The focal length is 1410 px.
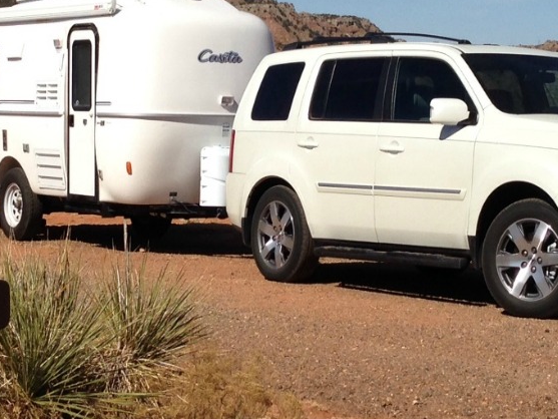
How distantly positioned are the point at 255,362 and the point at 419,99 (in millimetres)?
4706

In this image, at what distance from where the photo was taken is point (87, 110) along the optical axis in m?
14.7

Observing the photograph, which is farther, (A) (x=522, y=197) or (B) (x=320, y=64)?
(B) (x=320, y=64)

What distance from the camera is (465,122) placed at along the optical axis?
10.3m

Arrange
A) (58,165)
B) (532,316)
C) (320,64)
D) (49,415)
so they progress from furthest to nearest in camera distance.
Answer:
(58,165) → (320,64) → (532,316) → (49,415)

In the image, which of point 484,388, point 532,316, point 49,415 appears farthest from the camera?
point 532,316

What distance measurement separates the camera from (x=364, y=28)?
65253 mm

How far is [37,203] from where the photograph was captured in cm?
1589

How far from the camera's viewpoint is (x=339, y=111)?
1136cm

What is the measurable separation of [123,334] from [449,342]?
112 inches

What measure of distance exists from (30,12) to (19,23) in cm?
37

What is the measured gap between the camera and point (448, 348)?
324 inches

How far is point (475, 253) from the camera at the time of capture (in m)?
10.1

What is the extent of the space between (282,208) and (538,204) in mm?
2911

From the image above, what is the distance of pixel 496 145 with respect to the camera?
9888 millimetres

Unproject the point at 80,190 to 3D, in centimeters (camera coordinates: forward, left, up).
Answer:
(1500, 209, 20)

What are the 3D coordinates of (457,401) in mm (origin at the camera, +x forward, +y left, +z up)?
(7000, -884, -950)

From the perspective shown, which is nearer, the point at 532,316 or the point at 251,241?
the point at 532,316

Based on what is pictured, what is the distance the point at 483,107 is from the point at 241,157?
109 inches

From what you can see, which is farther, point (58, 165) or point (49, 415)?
point (58, 165)

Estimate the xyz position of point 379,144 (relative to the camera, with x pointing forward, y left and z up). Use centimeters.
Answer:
(1081, -77, 50)

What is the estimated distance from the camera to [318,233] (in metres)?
11.4

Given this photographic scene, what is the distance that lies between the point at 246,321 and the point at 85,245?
682 centimetres
